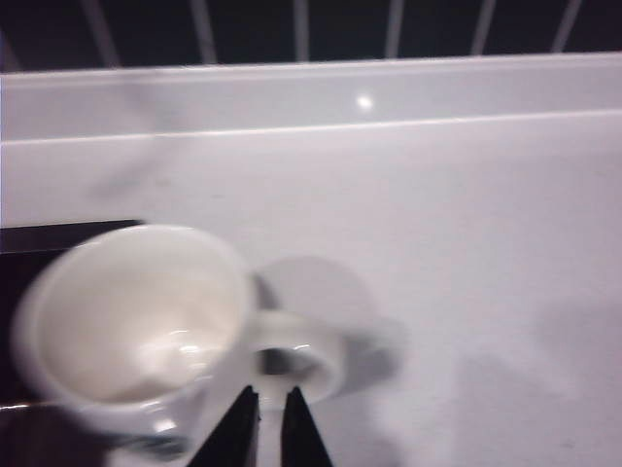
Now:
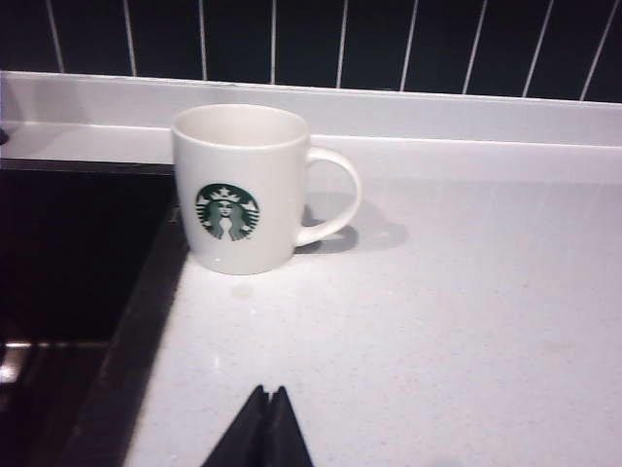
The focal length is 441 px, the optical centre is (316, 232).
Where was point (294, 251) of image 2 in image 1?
hidden
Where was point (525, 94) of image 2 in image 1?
[559, 50]
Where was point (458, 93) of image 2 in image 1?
[467, 55]
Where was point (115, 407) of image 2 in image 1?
out of view
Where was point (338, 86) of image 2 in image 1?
[304, 57]
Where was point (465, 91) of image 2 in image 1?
[476, 51]
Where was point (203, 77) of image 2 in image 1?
[110, 62]
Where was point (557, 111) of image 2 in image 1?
[598, 70]
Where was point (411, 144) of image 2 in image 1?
[405, 130]
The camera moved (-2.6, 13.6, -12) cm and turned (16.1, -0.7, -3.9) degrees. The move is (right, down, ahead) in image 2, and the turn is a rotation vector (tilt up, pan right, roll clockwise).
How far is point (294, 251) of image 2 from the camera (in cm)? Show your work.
Match in image 1: hidden, so can't triangulate
Estimated depth ≈ 32.2 cm
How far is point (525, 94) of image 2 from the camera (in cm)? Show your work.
Match in image 1: (559, 50)
Lens distortion: small
With the camera's turn undone = (559, 50) rotated by (-16.1, 0.7, 3.9) degrees = (557, 198)
Parallax in y = 198 - 94 = 104 px
Pixels from centre = 198 - 232 = -34 px
Depth = (focal length · move down - pixels from centre · move ahead) / parallax = (441 · 13.6 - (-34) · (-12)) / 104 = (5997.6 - 408) / 104 = 5589.6 / 104 = 53.7 cm
